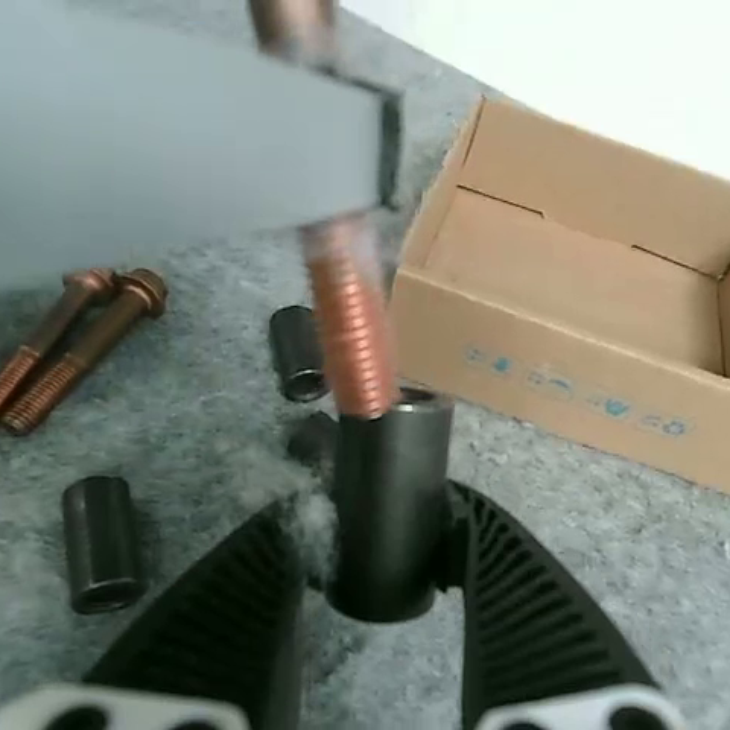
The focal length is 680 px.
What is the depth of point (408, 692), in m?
0.185
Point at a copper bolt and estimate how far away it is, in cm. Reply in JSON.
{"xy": [140, 297], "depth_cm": 24.9}
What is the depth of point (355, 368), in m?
0.097
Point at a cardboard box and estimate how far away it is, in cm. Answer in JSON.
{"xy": [593, 289], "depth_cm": 33.3}
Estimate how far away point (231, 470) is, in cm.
22.0
